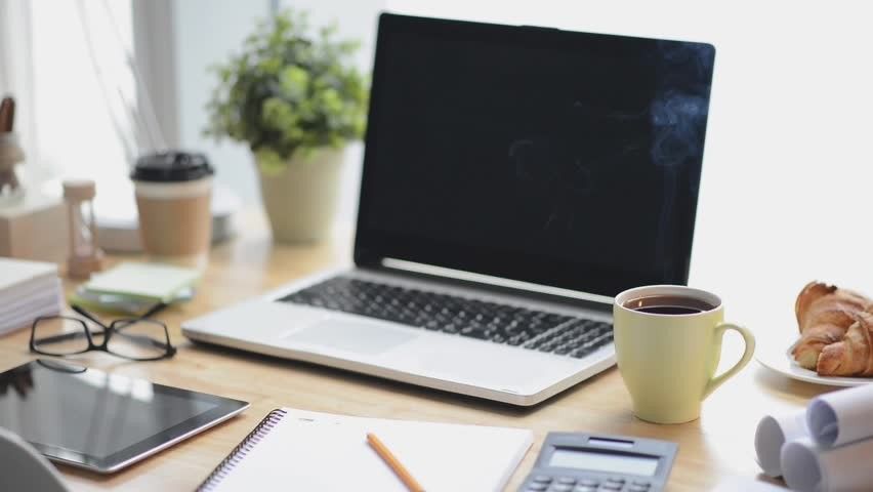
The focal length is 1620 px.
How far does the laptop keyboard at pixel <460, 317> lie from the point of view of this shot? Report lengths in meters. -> Estimated at 1.381 m.
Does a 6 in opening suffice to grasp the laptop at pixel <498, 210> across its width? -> No.
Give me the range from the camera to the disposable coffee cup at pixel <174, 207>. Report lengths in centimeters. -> That's 154.7 cm.
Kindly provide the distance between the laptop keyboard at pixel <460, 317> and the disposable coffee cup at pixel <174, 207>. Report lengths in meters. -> Just about 0.331 m.
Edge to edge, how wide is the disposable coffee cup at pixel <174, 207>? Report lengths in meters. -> About 0.068 m.
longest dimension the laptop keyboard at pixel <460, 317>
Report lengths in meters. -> Estimated 0.282 m.
